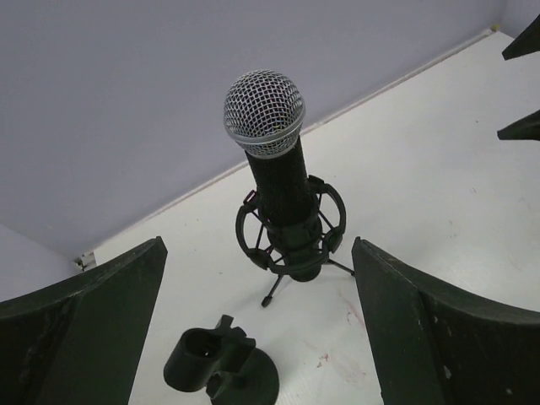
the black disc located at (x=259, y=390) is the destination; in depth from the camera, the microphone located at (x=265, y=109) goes farther
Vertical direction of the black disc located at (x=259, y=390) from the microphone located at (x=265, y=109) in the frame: down
